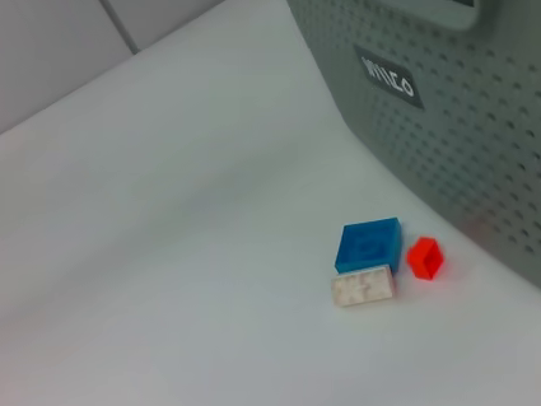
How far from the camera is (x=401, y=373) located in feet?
1.166

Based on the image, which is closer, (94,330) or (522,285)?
(522,285)

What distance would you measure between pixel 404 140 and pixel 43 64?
18.04 inches

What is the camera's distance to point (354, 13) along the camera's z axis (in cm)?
33.7

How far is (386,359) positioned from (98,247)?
248 mm

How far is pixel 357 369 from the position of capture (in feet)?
1.208

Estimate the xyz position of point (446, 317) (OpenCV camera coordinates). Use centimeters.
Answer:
(8.4, 5.5, 36.8)

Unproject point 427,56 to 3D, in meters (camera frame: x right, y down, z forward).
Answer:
(0.060, -0.056, 0.294)

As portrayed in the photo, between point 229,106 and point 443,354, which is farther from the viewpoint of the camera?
point 229,106

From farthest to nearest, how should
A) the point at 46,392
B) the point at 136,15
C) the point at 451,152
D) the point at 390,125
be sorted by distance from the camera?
the point at 136,15 > the point at 46,392 > the point at 390,125 > the point at 451,152

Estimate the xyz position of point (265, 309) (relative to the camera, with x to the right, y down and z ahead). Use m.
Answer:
(-0.003, 0.059, 0.424)

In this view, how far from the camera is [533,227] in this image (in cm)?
30.4

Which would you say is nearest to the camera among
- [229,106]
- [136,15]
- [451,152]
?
[451,152]

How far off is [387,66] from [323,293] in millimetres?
135

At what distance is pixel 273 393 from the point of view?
38.0 cm

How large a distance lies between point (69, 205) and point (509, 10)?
1.442 feet

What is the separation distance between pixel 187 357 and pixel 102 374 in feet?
0.180

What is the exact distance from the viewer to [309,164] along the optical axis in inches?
19.86

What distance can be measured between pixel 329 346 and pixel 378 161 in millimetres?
136

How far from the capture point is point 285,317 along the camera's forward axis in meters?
0.414

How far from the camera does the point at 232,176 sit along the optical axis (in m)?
0.534

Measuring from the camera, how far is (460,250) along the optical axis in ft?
1.292

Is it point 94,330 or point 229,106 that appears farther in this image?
point 229,106
